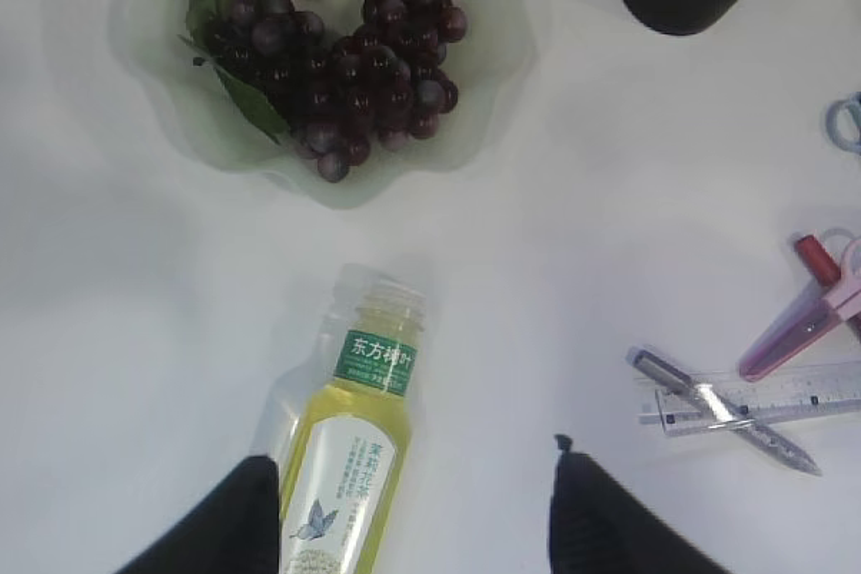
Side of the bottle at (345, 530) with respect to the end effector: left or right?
left
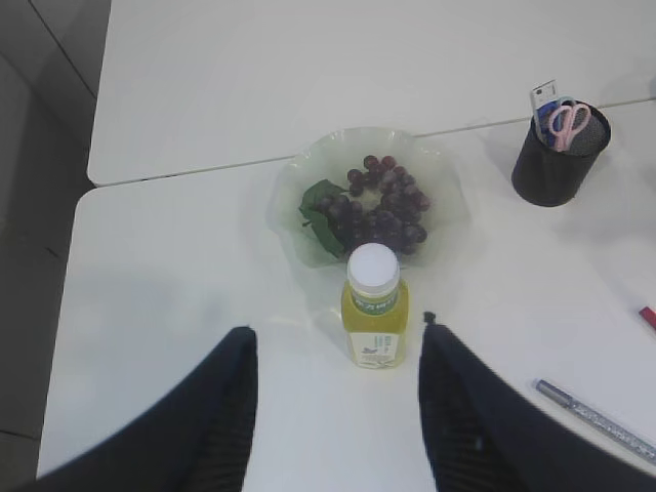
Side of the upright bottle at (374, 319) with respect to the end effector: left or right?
right
